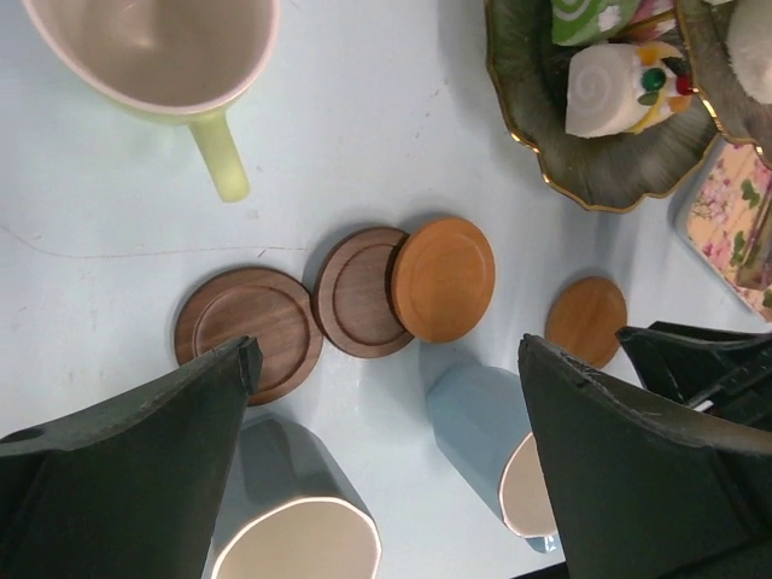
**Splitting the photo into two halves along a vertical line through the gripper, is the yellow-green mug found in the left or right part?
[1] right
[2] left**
2

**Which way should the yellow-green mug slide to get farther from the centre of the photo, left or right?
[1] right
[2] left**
2

